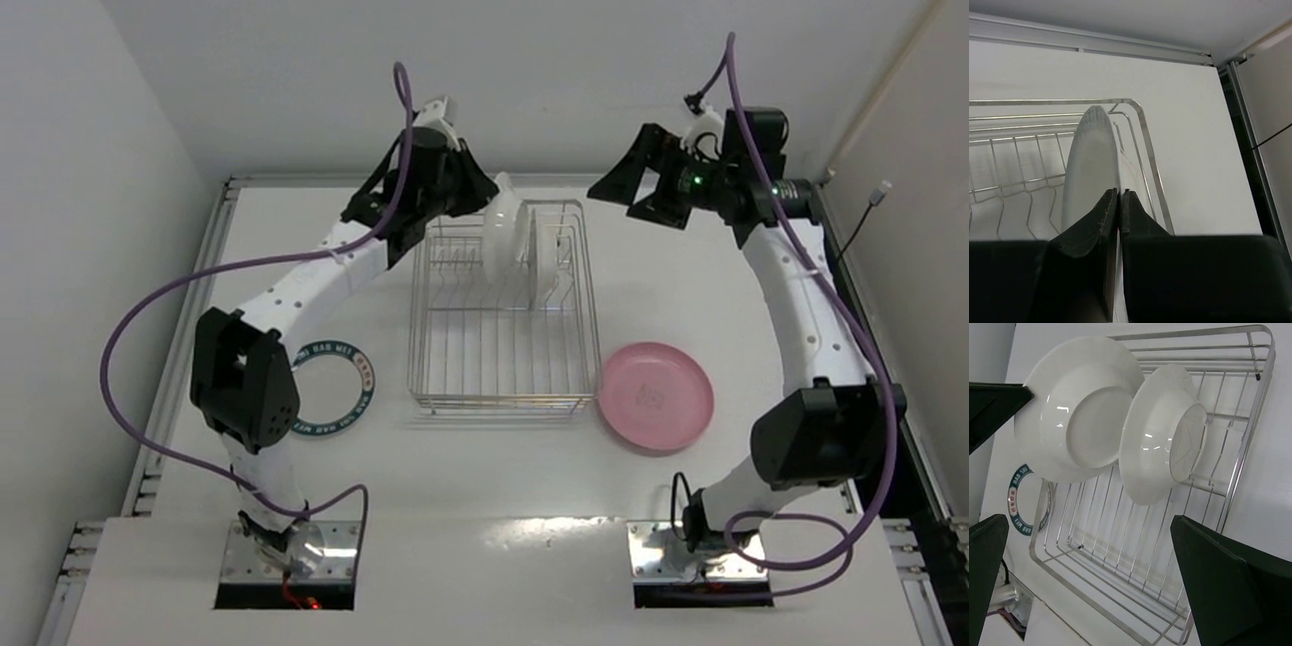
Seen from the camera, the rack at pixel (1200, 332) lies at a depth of 0.35 m.
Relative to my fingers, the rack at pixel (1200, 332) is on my right.
